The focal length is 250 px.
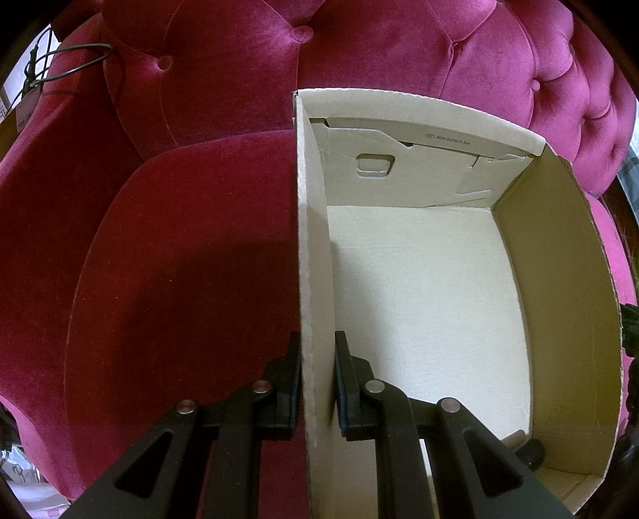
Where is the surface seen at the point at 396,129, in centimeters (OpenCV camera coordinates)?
(5.6, -10.0, 14.1)

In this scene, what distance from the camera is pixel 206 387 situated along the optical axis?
162 millimetres

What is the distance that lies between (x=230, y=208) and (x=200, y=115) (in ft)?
0.559

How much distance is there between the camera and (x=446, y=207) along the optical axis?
22.1 cm

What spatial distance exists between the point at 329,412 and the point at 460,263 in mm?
185

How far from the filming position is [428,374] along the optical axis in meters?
0.166

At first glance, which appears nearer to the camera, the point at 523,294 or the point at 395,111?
the point at 395,111

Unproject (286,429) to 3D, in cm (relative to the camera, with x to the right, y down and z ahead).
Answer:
(-0.8, 4.7, 6.4)

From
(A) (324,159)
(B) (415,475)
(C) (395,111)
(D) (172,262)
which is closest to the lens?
(B) (415,475)

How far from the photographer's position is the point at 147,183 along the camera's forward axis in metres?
0.261

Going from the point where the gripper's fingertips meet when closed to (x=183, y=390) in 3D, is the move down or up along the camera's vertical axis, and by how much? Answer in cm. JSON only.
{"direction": "down", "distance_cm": 5.6}

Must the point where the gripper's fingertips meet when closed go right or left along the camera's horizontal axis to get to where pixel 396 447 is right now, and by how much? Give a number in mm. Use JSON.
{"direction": "right", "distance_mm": 22}

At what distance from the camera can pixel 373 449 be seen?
0.487 feet

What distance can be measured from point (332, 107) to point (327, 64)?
16.9 cm

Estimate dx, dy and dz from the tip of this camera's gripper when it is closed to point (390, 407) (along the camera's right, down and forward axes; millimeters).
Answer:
(24, 7, -62)

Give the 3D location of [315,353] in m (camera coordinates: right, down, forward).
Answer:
(0.000, 0.024, 0.074)

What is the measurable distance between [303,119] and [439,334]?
180mm

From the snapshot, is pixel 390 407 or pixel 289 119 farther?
pixel 289 119

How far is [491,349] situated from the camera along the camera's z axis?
169mm

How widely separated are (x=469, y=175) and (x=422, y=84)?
15.4 centimetres

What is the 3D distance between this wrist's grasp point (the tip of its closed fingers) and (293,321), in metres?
0.055

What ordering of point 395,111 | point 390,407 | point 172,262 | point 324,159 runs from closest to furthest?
1. point 390,407
2. point 395,111
3. point 324,159
4. point 172,262

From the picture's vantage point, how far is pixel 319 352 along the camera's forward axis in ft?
0.258

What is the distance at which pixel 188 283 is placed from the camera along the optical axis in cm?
19.8

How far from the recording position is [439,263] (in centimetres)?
20.0

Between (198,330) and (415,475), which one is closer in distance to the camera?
(415,475)

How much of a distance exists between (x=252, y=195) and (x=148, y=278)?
0.135 metres
